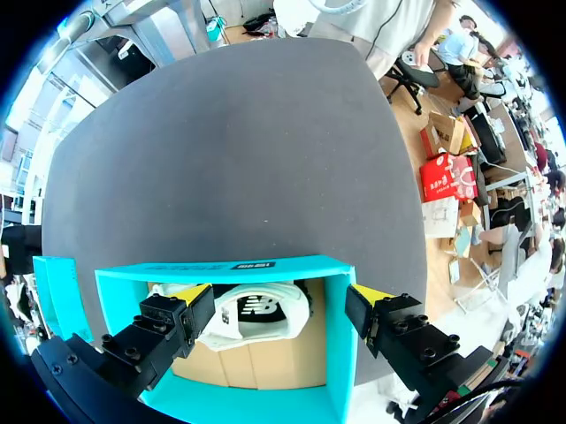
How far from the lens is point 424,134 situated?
108.9cm

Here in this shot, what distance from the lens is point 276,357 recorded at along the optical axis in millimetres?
283

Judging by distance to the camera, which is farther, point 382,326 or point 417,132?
point 417,132

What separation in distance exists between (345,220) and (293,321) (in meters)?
0.198

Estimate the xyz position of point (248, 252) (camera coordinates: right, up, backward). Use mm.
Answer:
(-57, -62, -314)

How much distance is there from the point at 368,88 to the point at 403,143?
172 mm

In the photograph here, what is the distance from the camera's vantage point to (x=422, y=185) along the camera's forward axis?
42.79 inches

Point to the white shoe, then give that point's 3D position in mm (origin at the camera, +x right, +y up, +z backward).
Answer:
(257, 314), at (-36, -149, -254)

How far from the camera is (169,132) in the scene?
350mm

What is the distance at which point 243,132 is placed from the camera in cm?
34.4

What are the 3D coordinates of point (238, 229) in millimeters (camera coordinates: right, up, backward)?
(-75, -22, -319)

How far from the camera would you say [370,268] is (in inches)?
12.08

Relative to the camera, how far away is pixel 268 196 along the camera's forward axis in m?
0.326

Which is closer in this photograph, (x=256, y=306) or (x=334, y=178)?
(x=256, y=306)

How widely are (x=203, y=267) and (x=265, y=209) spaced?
0.142 meters

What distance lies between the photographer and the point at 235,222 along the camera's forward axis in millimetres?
321

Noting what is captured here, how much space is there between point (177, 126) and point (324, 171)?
34.6 centimetres

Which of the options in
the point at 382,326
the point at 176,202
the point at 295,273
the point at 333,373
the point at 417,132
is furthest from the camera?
the point at 417,132
